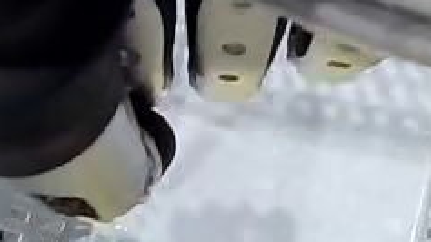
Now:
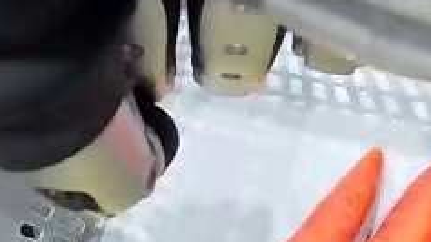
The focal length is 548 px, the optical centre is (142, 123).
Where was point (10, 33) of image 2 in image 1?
on the gripper
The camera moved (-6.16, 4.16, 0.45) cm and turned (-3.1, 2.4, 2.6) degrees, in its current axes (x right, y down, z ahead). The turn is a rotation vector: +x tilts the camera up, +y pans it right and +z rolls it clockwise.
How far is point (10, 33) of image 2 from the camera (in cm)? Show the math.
Match in image 1: it moves with the camera, so can't triangulate
Depth ~ 6.3 cm
